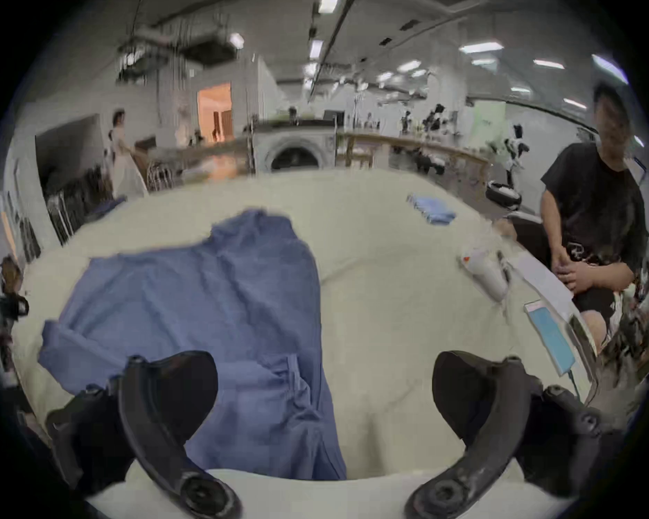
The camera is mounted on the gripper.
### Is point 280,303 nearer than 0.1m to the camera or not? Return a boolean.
False

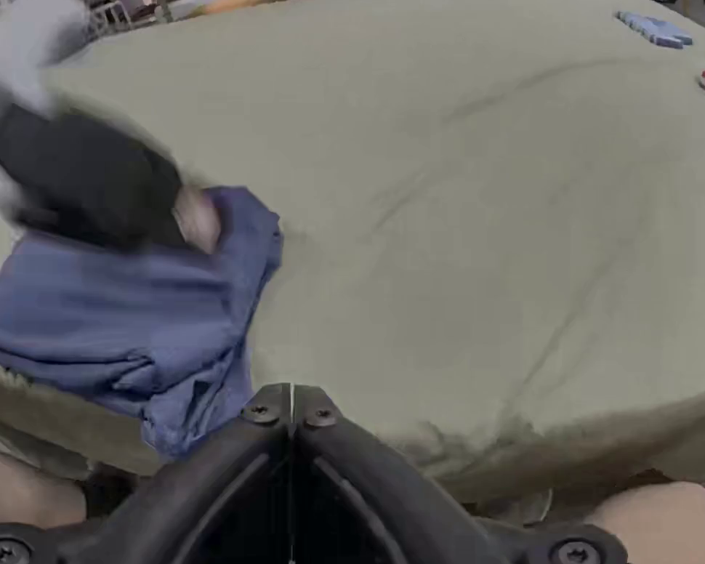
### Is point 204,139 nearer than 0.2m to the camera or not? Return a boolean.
False

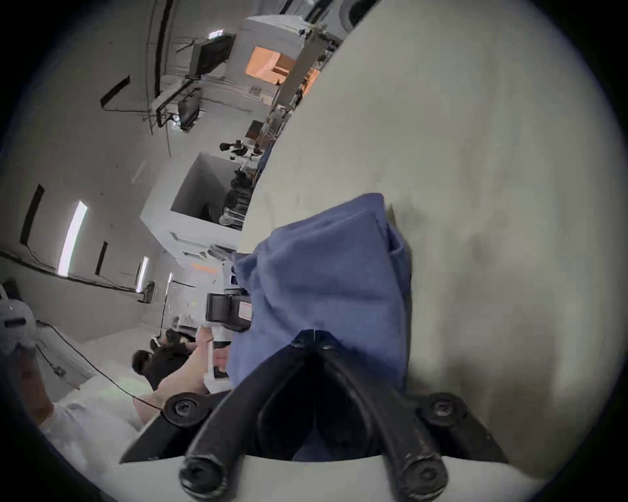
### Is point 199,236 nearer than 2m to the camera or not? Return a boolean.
False

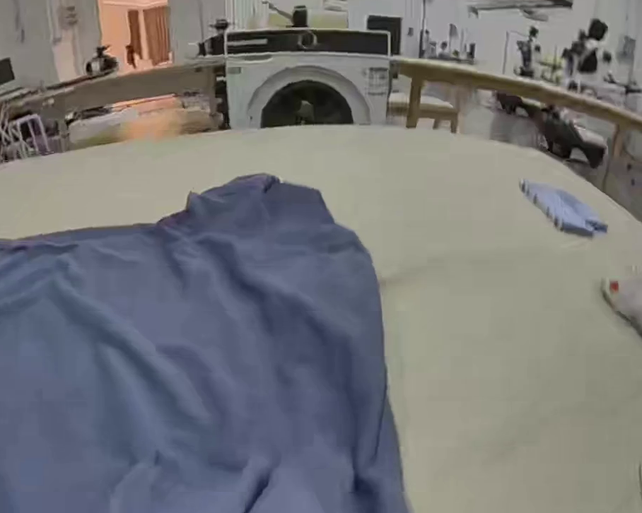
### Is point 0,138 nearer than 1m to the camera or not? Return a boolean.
False

